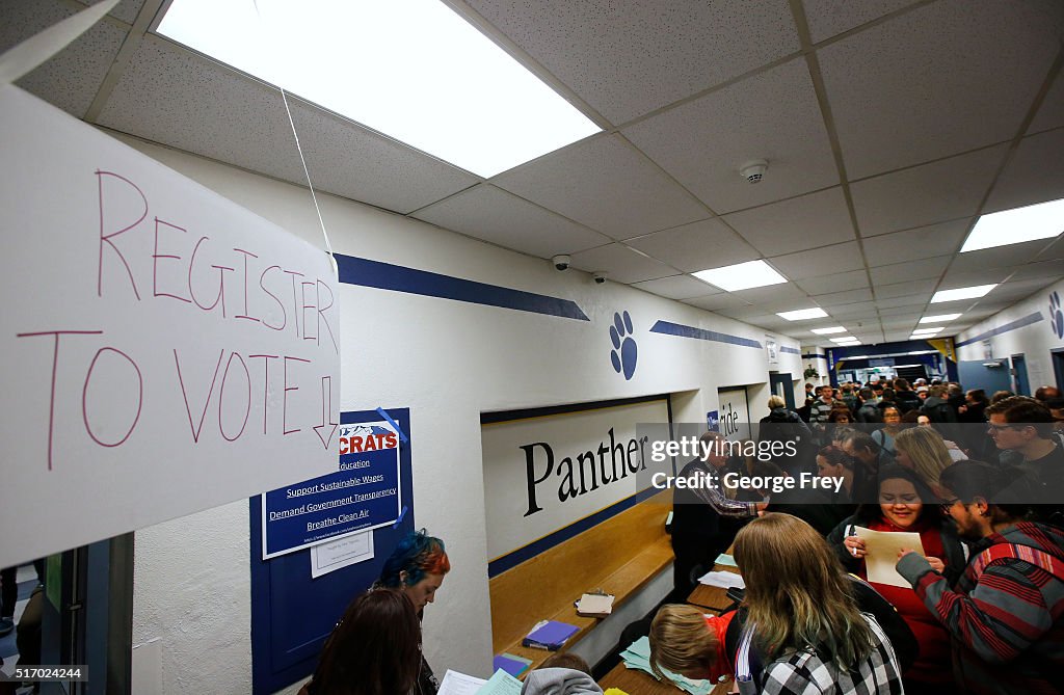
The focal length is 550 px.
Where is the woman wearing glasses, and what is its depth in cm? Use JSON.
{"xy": [936, 553], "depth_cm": 187.7}
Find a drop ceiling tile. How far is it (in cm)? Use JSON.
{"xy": [262, 118], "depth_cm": 148.9}
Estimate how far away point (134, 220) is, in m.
0.851
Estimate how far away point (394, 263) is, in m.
2.055
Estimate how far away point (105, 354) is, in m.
0.803
